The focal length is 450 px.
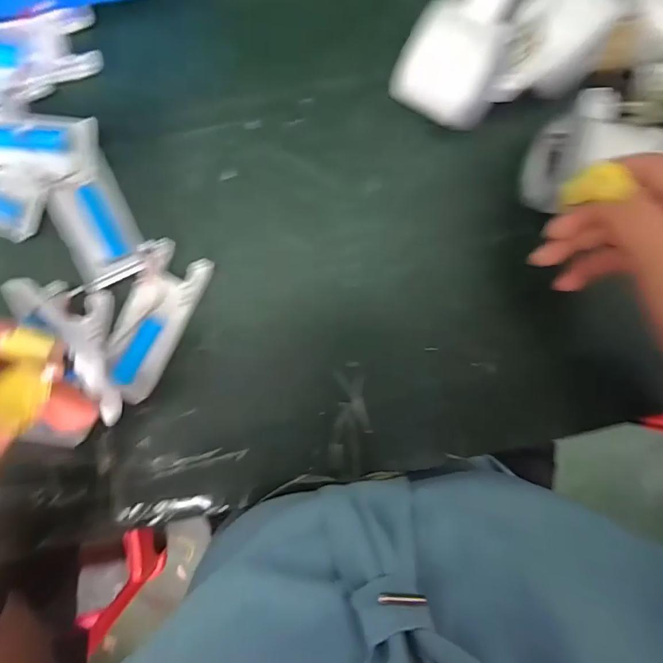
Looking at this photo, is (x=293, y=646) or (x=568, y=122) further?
(x=568, y=122)

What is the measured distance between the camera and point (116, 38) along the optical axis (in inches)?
11.77

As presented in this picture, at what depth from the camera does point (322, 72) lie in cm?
30.6

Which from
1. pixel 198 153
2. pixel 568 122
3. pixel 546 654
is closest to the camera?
pixel 546 654

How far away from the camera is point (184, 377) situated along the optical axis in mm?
324

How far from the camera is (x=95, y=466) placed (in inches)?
12.77

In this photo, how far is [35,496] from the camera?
0.323 meters

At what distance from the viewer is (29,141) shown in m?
0.281

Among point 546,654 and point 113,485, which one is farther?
point 113,485

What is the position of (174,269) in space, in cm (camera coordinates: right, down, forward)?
(-11.0, -4.4, 31.5)

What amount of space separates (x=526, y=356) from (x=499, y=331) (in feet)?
0.089

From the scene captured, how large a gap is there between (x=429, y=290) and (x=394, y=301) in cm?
2.7

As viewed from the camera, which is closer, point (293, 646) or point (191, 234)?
point (293, 646)

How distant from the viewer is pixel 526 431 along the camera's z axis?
0.332 m

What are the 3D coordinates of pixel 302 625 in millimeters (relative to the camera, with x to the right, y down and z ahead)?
(-15, 151, 231)

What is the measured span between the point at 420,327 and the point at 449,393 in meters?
0.053

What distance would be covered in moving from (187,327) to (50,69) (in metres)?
0.189

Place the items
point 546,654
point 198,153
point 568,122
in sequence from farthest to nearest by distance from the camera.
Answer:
point 198,153 → point 568,122 → point 546,654

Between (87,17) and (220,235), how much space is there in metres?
0.160

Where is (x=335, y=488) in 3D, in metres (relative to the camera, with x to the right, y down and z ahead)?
(0.003, 0.107, 0.308)

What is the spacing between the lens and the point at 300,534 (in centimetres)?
28.0

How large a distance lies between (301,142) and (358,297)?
11.4cm

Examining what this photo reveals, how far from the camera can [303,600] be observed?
243 mm
